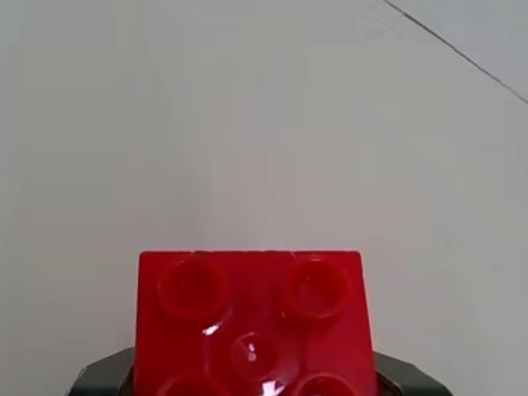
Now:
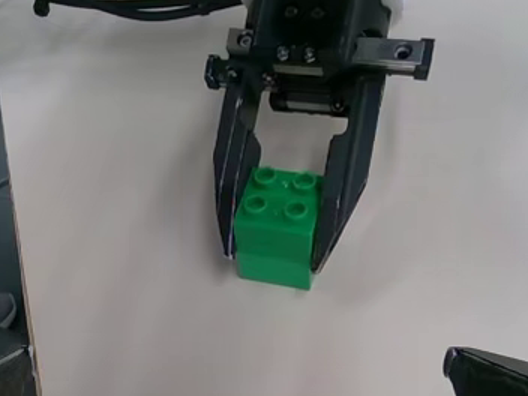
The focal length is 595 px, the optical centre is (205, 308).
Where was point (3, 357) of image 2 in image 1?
on the gripper
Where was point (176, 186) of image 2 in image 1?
out of view
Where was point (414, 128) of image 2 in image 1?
out of view
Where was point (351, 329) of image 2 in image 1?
out of view
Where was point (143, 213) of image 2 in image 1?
out of view
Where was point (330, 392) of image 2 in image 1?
out of view
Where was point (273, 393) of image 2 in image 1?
out of view
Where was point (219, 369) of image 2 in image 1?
out of view
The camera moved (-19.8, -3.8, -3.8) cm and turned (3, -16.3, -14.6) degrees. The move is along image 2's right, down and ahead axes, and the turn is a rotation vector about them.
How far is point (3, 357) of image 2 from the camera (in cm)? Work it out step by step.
Match in image 1: it moves with the camera, so can't triangulate
Estimated depth ≈ 9.1 cm
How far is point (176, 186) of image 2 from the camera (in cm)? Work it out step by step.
Match in image 1: out of view, so can't triangulate
Estimated depth ≈ 28.7 cm
